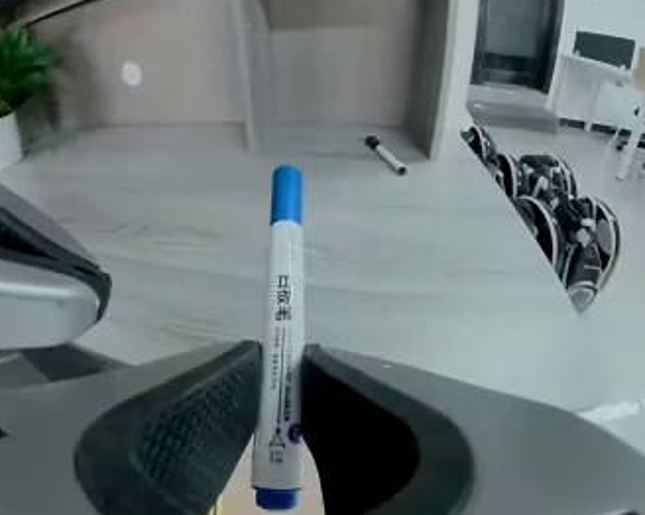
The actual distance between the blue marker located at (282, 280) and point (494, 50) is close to 3360 mm.
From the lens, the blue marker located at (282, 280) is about 127 mm away.
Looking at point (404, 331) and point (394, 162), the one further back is point (394, 162).
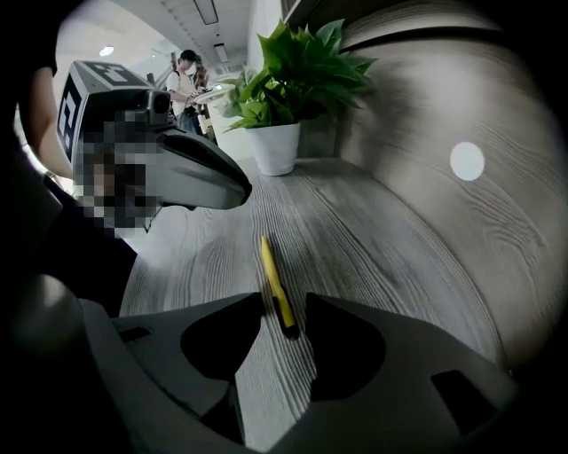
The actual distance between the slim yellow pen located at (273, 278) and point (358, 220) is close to 132 mm.
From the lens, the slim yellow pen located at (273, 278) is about 116 mm away.
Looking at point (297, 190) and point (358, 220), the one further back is point (297, 190).
